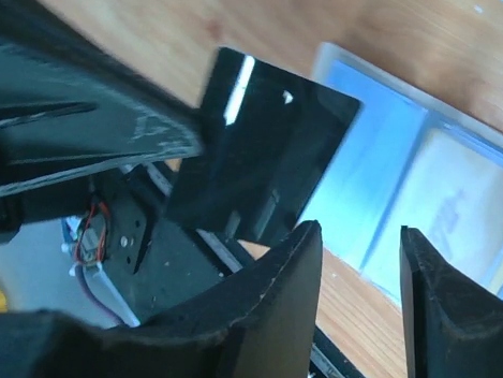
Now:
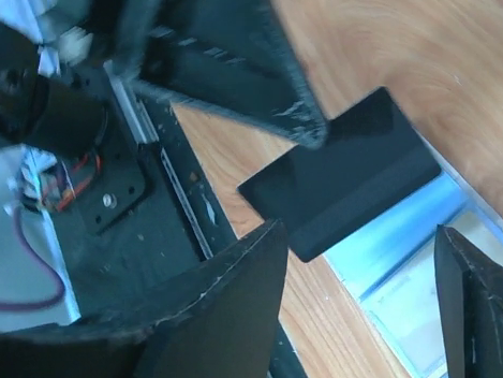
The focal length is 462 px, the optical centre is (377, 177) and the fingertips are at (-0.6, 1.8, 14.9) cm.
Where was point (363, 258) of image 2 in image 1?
[348, 222]
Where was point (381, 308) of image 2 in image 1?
[381, 275]
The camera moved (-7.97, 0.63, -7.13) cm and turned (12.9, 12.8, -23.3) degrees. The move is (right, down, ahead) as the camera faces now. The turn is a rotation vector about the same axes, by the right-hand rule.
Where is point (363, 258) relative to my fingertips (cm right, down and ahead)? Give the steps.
Match in image 1: (348, 222)
Lens distortion: small
Corrected for the turn = (348, 222) rotated by (-12.9, -12.8, 23.3) degrees = (200, 294)
Parallax in x = 200 - 363 = -163 px
Pixels from centre = 200 - 377 = -177 px
Depth = (focal length × move right - pixels from centre × move ahead) / parallax = (462 × (-7.97) - (-177) × (-7.13)) / (-163) = (-3682.14 - 1262.01) / (-163) = -4944.15 / (-163) = 30.3 cm
Right of the camera = (x - centre x) × depth / focal length = (363 - 377) × 30.3 / 462 = -0.9 cm
Down from the camera = (y - centre y) × depth / focal length = (258 - 177) × 30.3 / 462 = 5.3 cm
From the fingertips = (right, down, depth) - fingertips = (-0.9, 5.3, 30.3) - (-0.6, 1.8, 14.9) = (-0.3, 3.5, 15.4) cm
If I closed now, would that point be between the fingertips? no
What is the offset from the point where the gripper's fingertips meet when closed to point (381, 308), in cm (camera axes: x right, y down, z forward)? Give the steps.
Match in image 1: (381, 275)
Lens distortion: small
Corrected for the turn = (381, 275) rotated by (-12.9, -12.8, 23.3) degrees = (208, 365)
Parallax in x = 208 - 381 = -173 px
Pixels from centre = 208 - 377 = -169 px
Depth = (focal length × move right - pixels from centre × move ahead) / parallax = (462 × (-7.97) - (-169) × (-7.13)) / (-173) = (-3682.14 - 1204.97) / (-173) = -4887.11 / (-173) = 28.2 cm
Right of the camera = (x - centre x) × depth / focal length = (381 - 377) × 28.2 / 462 = 0.2 cm
Down from the camera = (y - centre y) × depth / focal length = (308 - 177) × 28.2 / 462 = 8.0 cm
From the fingertips = (right, down, depth) - fingertips = (0.2, 8.0, 28.2) - (-0.6, 1.8, 14.9) = (0.8, 6.2, 13.3) cm
If I closed now, would that point be between the fingertips? no
